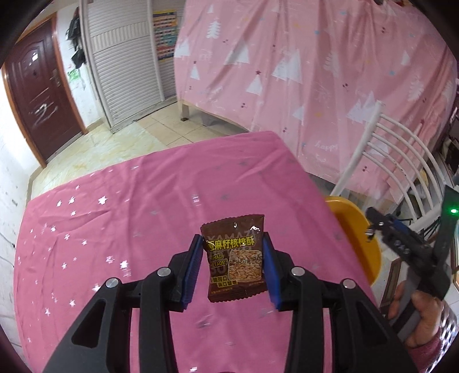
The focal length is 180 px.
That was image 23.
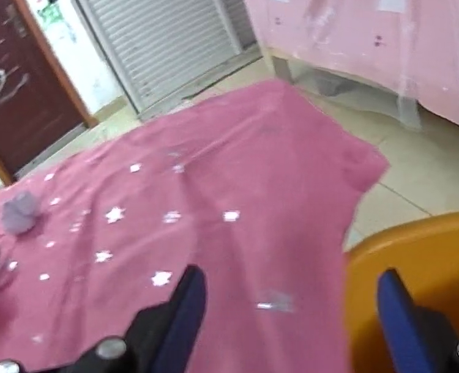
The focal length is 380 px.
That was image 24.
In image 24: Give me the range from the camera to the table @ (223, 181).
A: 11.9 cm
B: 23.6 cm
B: 23.6 cm
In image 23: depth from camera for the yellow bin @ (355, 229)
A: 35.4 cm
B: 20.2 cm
A: 35.4 cm
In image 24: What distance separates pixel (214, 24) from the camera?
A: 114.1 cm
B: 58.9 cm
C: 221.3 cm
C: 221.3 cm
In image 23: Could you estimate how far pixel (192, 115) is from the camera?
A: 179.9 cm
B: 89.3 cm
A: 179.9 cm
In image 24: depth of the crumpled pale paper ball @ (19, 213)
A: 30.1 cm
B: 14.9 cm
A: 30.1 cm
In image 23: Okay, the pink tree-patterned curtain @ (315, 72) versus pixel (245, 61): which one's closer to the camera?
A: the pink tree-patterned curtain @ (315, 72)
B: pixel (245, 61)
A: the pink tree-patterned curtain @ (315, 72)
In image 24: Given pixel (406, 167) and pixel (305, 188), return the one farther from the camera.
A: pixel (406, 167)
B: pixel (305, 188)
A: pixel (406, 167)
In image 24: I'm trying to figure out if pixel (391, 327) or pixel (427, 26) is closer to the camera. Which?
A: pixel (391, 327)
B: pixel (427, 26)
A: pixel (391, 327)
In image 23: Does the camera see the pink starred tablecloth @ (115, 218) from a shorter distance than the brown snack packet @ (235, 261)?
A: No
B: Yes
A: No
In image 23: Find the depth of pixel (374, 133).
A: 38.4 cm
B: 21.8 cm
A: 38.4 cm
